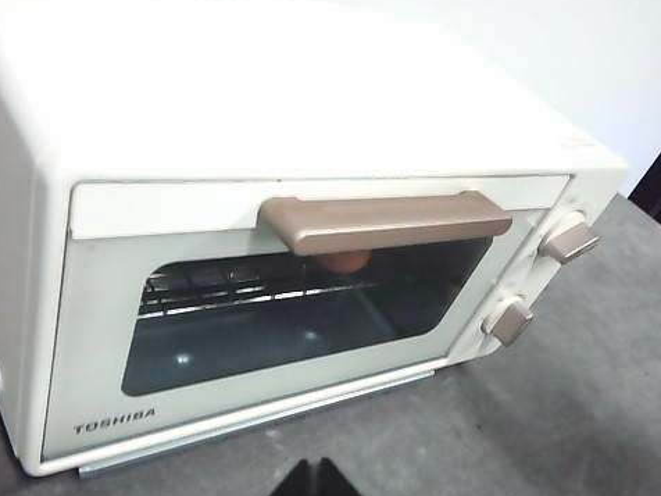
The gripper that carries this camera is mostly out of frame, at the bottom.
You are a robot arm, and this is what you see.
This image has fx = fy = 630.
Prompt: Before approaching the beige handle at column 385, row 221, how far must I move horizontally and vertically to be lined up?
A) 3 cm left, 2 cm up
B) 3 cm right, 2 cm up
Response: B

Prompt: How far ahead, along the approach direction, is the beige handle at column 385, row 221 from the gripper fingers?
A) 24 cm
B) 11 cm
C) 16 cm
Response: C

